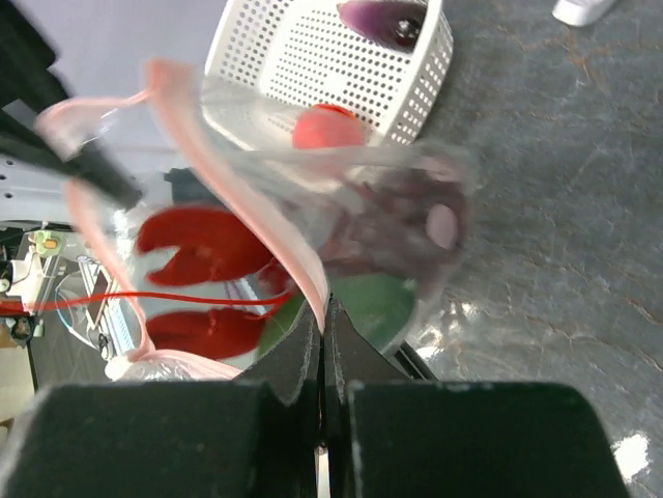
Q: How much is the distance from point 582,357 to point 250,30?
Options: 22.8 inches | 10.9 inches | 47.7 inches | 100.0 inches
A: 22.8 inches
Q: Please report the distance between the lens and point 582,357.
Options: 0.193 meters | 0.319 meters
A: 0.319 meters
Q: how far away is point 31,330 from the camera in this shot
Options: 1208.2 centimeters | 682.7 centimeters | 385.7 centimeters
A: 385.7 centimeters
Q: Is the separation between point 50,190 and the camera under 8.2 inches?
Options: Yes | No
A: No
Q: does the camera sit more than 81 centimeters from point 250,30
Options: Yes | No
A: No
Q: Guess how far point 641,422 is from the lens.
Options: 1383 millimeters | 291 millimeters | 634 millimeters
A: 291 millimeters
